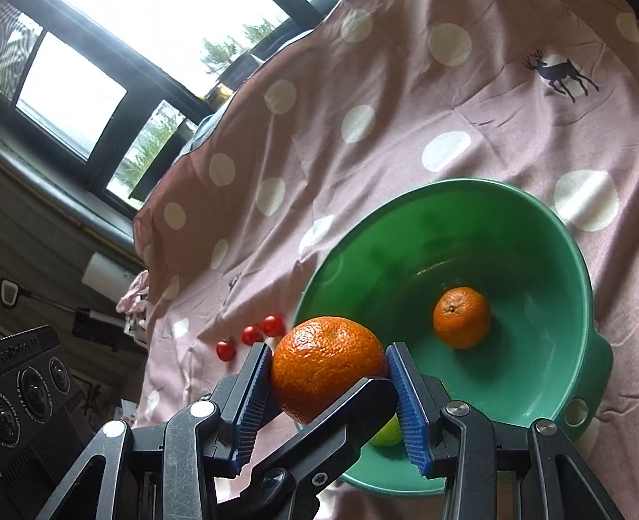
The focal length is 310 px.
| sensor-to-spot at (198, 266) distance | 699 millimeters |
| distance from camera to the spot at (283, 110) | 532 millimeters |
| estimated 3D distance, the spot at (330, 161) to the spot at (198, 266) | 411 millimeters |
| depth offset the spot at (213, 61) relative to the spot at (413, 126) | 658 millimeters |
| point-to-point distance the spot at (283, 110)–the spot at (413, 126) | 256 millimeters |
